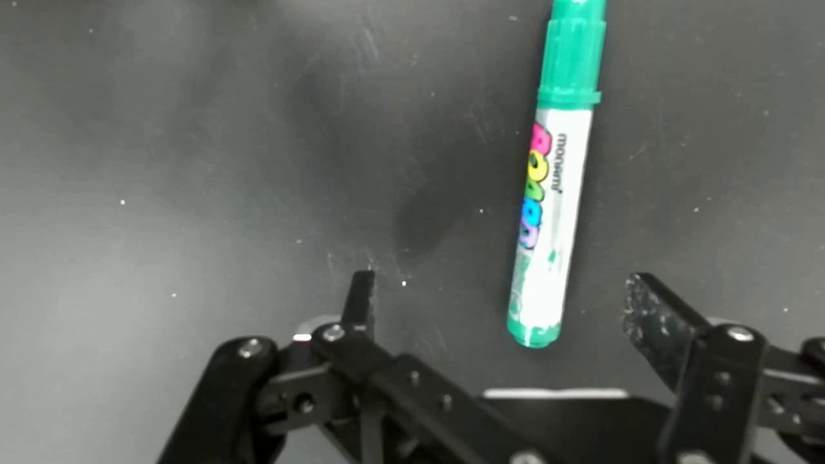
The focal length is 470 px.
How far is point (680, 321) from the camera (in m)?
0.129
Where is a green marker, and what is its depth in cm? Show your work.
Location: (557, 180)
Opposite edges: (527, 168), (583, 176)
Apparent size = √((583 - 527)² + (176 - 168)²) = 57 px
Actual size ≈ 1.8 cm
Distance = focal length · actual size / apparent size = 470 · 1.8 / 57 = 14.8 cm
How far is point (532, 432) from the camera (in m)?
0.082
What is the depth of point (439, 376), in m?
0.093
